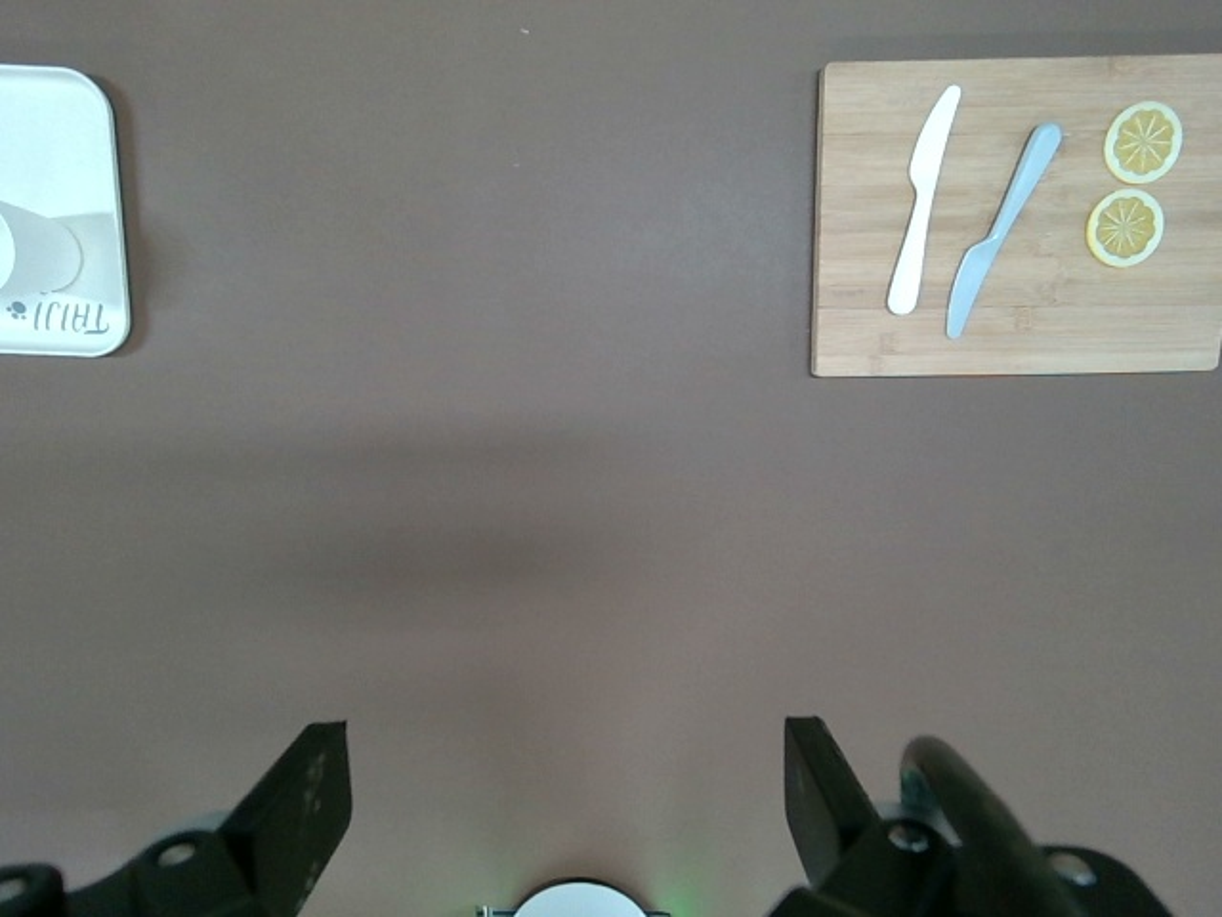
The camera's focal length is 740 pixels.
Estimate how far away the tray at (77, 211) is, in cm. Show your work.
True span: about 22.0 cm
Opposite edges: (65, 69), (65, 356)
Span in pixels = 356 - 69 = 287 px
Depth = focal length * true span / span in pixels = 740 * 22.0 / 287 = 56.7 cm
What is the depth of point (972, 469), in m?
0.630
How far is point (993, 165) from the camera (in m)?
0.574
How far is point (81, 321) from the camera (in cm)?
60.1
